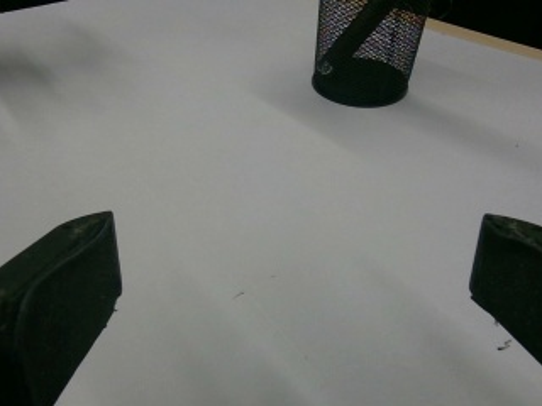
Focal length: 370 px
| the spot at 60,119 depth | 291mm |
| est. distance the spot at 60,119 to the spot at 4,296 | 283mm |
| the spot at 4,168 depth estimate | 246mm |
| the spot at 351,61 distance to camera | 279mm |
